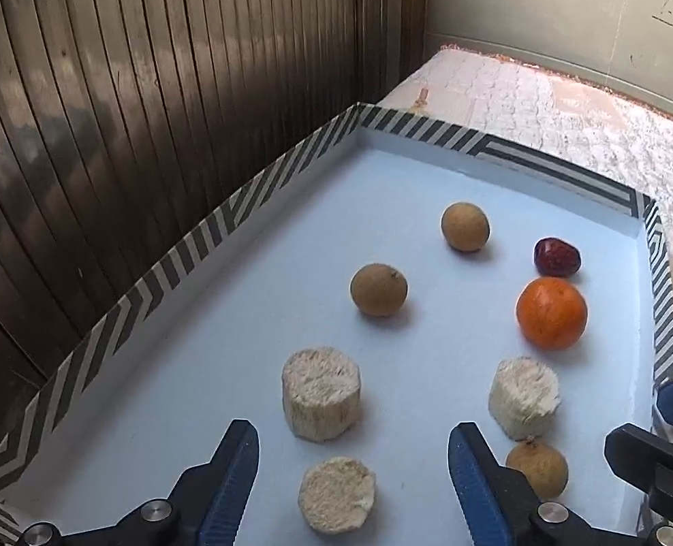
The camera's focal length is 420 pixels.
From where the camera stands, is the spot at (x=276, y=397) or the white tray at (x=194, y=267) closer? The spot at (x=276, y=397).
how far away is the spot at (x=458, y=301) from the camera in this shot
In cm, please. 20.1 centimeters.
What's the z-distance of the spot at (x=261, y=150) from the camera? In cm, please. 44.8 centimeters.
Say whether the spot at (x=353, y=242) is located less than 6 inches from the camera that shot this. No.
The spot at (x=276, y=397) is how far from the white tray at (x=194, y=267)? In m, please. 0.077 meters.
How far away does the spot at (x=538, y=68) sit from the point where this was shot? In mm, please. 547 millimeters.
